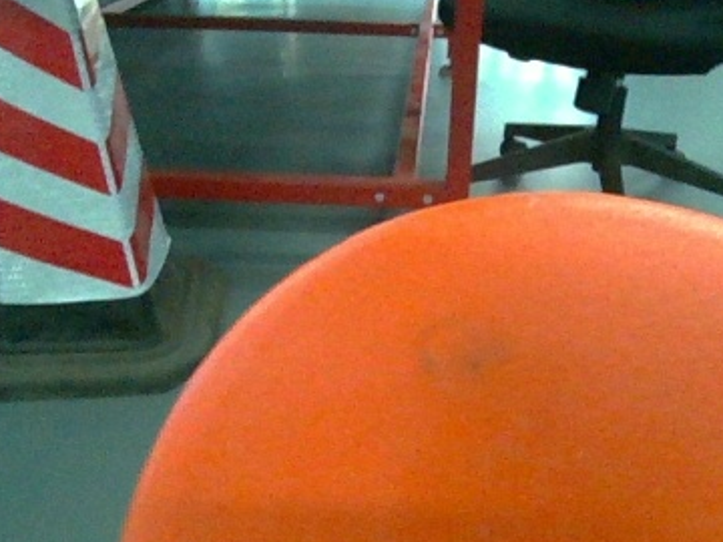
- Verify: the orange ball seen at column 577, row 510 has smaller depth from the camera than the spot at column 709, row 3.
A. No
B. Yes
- B.
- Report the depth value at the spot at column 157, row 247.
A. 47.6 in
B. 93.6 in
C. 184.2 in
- A.
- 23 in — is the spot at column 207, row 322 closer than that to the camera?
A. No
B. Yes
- A.
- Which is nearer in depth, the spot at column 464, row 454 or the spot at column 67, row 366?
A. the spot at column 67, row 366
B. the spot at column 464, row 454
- B.
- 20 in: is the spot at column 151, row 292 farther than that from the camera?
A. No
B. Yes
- B.
